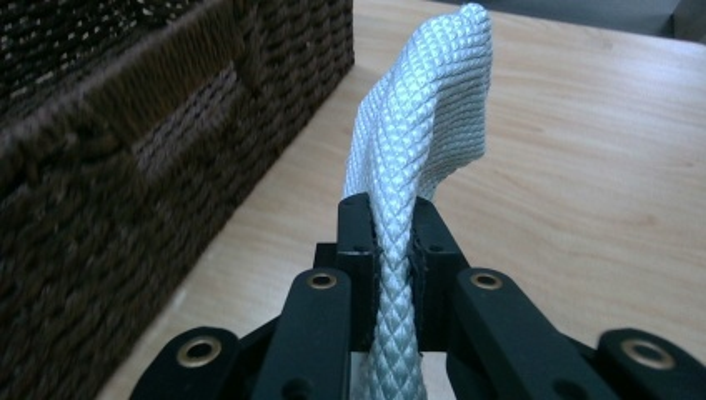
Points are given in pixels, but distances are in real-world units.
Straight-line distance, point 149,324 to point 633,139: 35 cm.
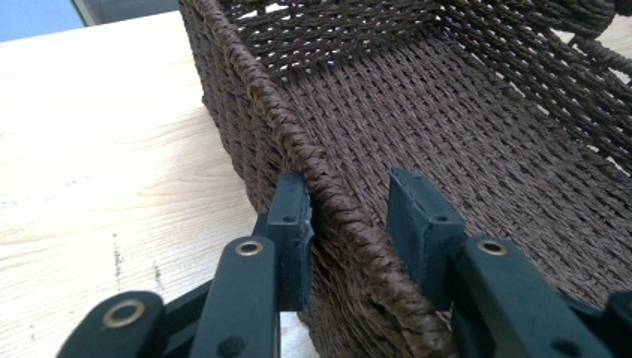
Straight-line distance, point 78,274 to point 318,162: 18 cm.
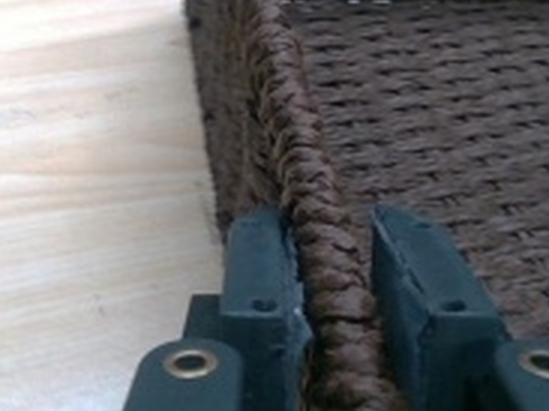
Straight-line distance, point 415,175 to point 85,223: 12 cm.
